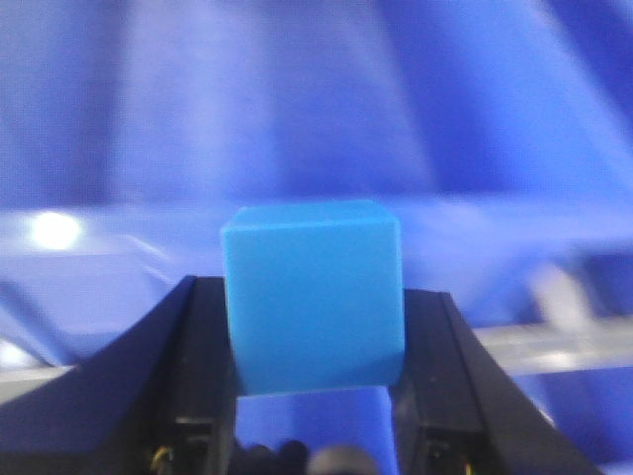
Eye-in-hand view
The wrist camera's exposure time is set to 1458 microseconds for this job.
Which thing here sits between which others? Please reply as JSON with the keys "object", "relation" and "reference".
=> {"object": "light blue block", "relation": "between", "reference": "black gripper fingers"}
camera to the spot at (175, 362) distance pls
Measure in cm.
=> ~8.8 cm
Tell me how far into the scene the blue block @ (314, 295) sits, measured from the camera. Measure in cm.
=> ~9.5 cm
Would you say the spot at (192, 162) is behind the spot at (513, 435), depth-wise, from the camera's view?
=> yes
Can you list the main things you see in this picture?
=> Light blue block, two black gripper fingers, blurry blue surfaces, greyish strip
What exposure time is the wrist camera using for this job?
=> The wrist camera's exposure time is 1458 microseconds.
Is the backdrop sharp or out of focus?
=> Out of focus
